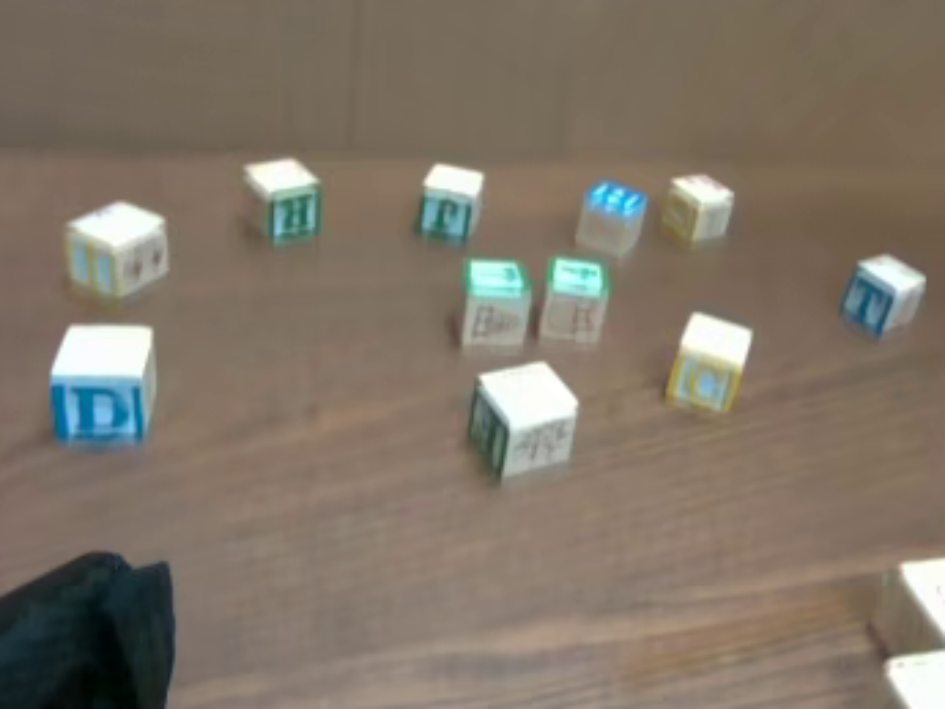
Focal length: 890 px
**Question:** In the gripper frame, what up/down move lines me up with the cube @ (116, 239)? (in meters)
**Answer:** Down by 0.077 m

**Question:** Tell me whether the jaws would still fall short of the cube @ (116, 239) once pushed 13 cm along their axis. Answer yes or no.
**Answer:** Yes

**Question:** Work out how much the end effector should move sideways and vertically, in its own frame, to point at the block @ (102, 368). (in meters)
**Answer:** Left by 0.168 m / down by 0.090 m

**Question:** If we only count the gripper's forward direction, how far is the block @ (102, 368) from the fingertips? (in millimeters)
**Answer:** 199 mm

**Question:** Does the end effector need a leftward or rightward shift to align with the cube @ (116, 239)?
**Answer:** Left

